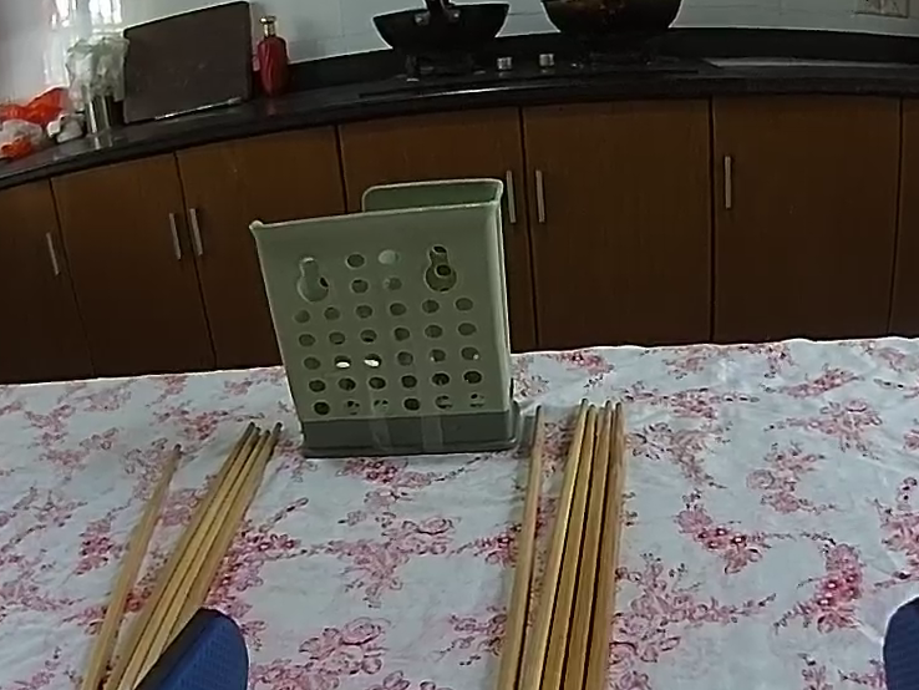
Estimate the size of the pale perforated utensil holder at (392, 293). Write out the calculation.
Actual span ~ 15.3 cm
Edge pixels: (375, 187), (395, 452)
Apparent span = sqrt((395 - 375)**2 + (452 - 187)**2) = 266 px
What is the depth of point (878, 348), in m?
0.539
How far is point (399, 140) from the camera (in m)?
1.457
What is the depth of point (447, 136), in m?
1.455
